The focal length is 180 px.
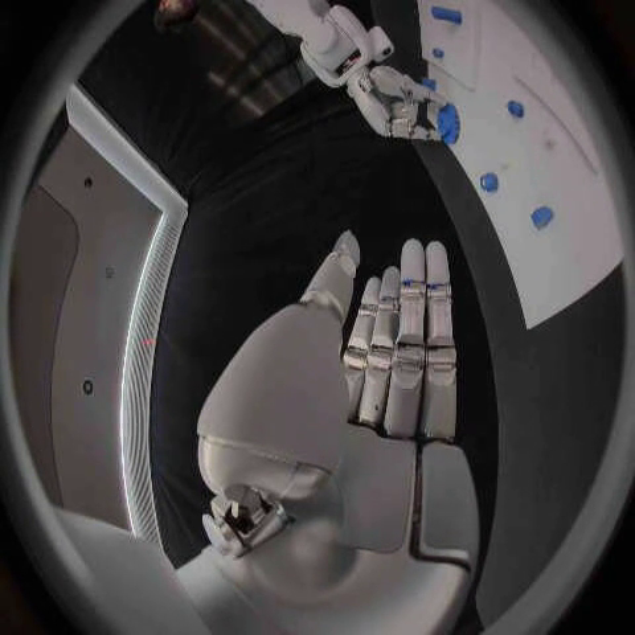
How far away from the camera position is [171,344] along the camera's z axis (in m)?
0.877

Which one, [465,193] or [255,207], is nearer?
[465,193]

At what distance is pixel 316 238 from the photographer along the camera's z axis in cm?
72.8

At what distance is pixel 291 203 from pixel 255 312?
471 millimetres

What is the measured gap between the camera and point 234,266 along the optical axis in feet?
2.748

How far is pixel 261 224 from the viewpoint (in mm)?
854

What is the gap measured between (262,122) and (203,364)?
1.317 meters

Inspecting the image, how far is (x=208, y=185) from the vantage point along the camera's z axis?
3.903ft

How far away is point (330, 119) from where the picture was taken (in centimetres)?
94.2

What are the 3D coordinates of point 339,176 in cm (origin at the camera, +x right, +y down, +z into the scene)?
(9.0, -55.9, 78.0)

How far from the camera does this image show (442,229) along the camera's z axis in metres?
0.564

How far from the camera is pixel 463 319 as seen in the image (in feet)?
1.443

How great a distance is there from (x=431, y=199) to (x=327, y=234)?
0.472m

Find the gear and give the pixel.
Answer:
(449,122)

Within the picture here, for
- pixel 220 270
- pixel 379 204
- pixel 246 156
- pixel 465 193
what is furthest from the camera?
pixel 246 156

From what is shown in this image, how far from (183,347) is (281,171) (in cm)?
99.9

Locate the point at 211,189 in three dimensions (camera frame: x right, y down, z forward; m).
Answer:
(-0.903, -0.845, 1.166)

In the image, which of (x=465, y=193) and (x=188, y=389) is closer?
(x=465, y=193)
